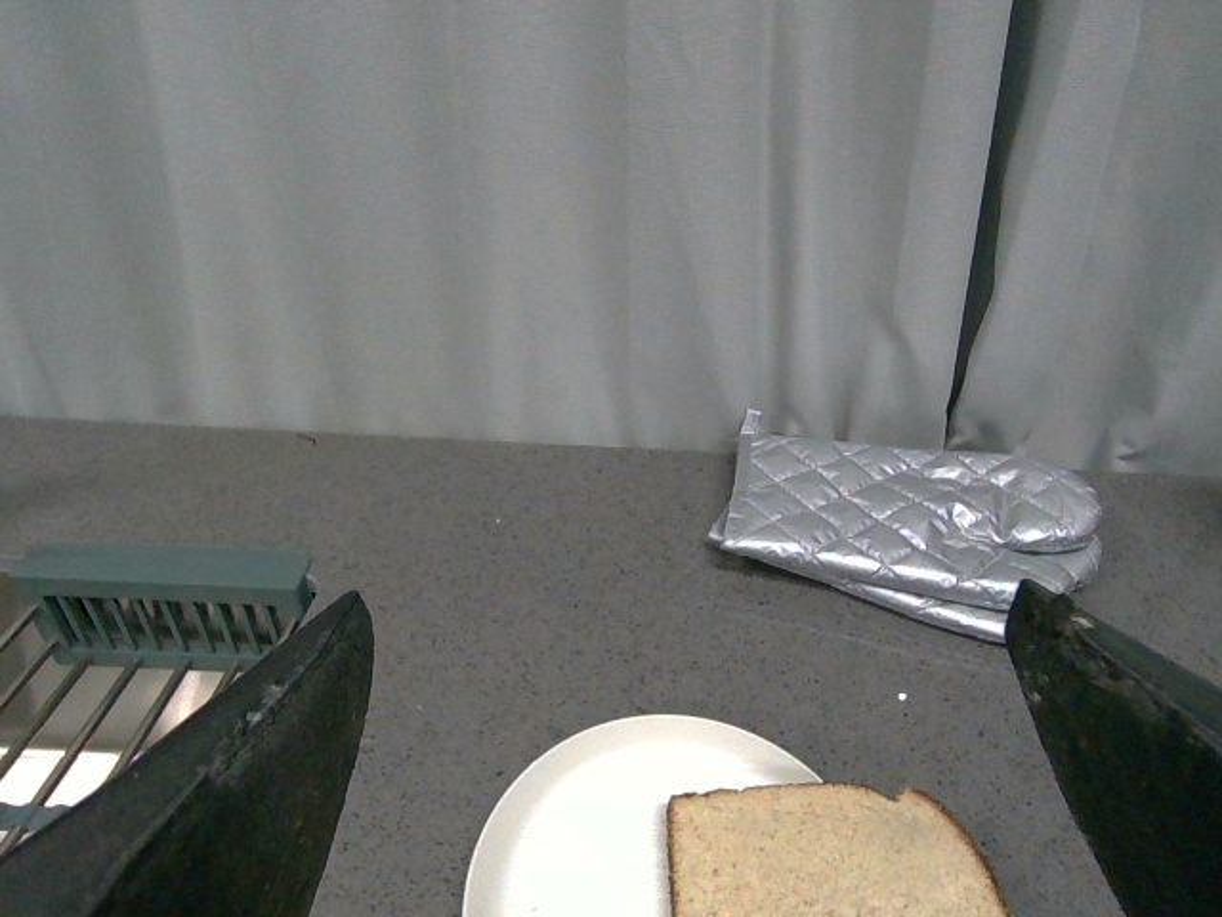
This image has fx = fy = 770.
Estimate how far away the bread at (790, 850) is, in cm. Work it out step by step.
Actual span ≈ 13.4 cm
Endpoints: (669, 850), (976, 850)
Span in pixels = 976 - 669 = 307 px
Depth = focal length × actual span / span in pixels = 770 × 13.4 / 307 = 33.6 cm
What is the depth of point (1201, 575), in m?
0.54
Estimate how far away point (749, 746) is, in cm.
39.4
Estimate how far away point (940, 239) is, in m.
0.54
